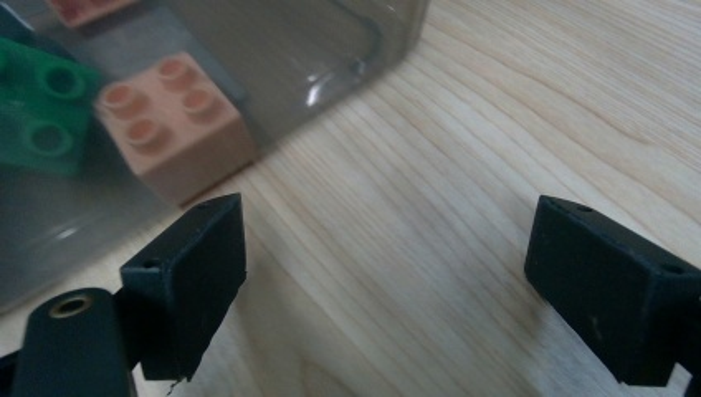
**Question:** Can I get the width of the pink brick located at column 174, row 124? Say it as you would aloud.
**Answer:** three centimetres

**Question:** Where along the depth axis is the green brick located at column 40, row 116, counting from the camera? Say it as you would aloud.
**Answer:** ten centimetres

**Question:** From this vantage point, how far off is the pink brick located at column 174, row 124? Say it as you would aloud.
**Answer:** ten centimetres

